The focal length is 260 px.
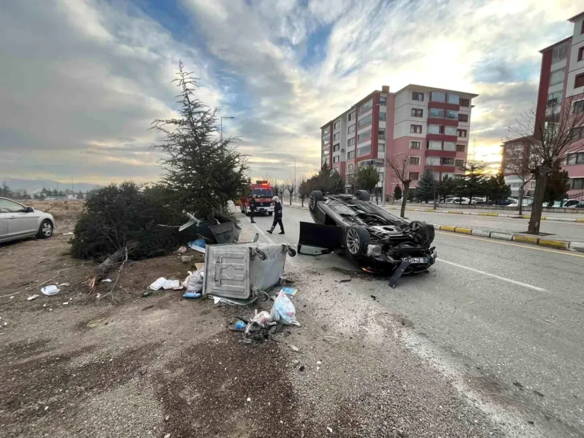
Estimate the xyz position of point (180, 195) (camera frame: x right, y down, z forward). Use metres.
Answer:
(-3.53, -0.76, 8.24)

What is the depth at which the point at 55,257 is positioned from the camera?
6.39m

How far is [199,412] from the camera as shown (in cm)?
199

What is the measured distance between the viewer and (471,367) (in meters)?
2.52

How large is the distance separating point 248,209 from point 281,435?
21.6 metres

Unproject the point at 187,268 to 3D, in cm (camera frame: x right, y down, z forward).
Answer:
(-228, 109, 566)

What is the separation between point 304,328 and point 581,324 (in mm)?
3541

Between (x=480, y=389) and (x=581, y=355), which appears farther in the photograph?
(x=581, y=355)

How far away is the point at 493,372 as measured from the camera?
8.08ft

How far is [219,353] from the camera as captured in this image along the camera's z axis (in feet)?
8.93

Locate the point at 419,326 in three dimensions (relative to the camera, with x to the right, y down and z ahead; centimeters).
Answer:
(162, 137, 331)

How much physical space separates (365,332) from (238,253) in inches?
79.9

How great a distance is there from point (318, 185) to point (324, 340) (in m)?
38.4

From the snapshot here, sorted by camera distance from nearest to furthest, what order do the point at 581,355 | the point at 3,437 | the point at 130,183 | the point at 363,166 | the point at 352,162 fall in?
the point at 3,437, the point at 581,355, the point at 130,183, the point at 363,166, the point at 352,162

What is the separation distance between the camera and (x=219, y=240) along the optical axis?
26.0ft

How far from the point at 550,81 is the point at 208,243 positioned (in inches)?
2100

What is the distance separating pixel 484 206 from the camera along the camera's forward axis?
97.4ft

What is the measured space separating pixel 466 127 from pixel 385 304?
204 feet

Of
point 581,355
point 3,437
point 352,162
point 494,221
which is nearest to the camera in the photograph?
point 3,437

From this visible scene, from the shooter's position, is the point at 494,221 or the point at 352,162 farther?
the point at 352,162

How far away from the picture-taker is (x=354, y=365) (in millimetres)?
2551

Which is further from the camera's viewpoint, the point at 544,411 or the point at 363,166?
the point at 363,166

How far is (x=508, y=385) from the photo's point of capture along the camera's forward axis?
2.30 m
